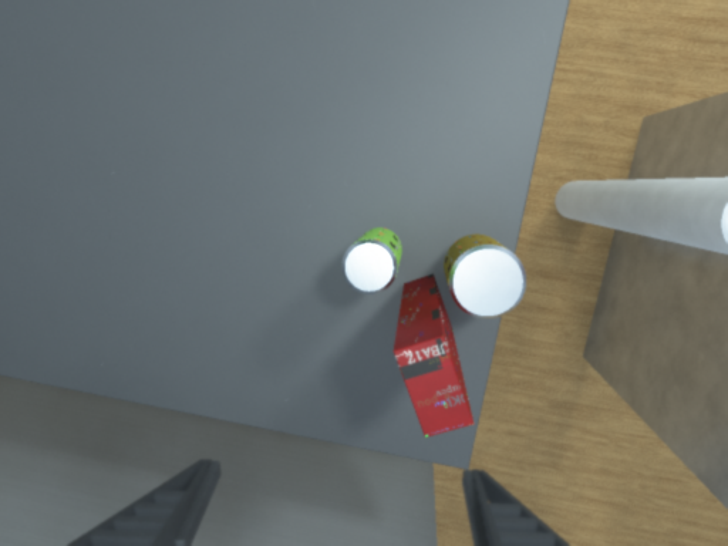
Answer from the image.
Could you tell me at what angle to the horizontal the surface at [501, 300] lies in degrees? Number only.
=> 0
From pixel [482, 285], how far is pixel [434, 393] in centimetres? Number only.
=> 15.5
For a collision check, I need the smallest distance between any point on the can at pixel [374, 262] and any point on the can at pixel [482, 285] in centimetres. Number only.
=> 5.1
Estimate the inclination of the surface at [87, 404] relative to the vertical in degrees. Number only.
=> 0
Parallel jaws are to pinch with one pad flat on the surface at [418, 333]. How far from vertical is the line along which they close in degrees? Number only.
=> 90
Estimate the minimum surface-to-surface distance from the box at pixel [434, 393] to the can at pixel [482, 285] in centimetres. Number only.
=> 1.3
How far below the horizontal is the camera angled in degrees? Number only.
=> 78
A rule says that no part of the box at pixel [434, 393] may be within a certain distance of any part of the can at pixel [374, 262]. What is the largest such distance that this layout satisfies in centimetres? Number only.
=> 2.4
